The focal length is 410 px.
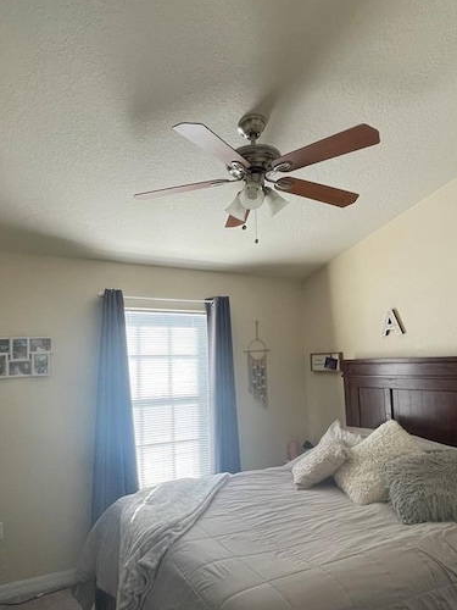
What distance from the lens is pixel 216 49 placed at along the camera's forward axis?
170cm

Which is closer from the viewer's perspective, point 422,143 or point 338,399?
point 422,143

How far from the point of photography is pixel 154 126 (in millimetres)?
2012

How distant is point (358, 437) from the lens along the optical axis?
9.64ft

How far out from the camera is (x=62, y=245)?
3018 millimetres

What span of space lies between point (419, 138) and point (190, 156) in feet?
4.31

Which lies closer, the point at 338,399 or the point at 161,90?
the point at 161,90

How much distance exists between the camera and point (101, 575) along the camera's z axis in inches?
84.5

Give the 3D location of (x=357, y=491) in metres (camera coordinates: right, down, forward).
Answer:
(0.75, 1.09, 2.37)

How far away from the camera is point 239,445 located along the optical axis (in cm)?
371

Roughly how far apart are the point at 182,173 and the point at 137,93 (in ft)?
1.91

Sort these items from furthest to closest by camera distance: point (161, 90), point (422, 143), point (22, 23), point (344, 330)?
point (344, 330)
point (422, 143)
point (161, 90)
point (22, 23)

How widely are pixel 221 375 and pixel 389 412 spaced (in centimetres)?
141

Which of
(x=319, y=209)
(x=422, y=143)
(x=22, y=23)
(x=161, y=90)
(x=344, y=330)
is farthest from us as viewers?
(x=344, y=330)

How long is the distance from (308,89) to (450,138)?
3.52 feet

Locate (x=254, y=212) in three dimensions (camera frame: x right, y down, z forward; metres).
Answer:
(0.17, -0.63, 2.95)

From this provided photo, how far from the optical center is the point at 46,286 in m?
3.09

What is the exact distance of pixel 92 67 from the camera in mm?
1680

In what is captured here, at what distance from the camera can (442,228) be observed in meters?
3.02

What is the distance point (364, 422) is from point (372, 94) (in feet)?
7.99

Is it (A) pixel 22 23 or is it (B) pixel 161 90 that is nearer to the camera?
(A) pixel 22 23

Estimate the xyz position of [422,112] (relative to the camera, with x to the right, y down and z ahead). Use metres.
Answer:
(1.00, -0.98, 2.25)

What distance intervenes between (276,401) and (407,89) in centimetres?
280
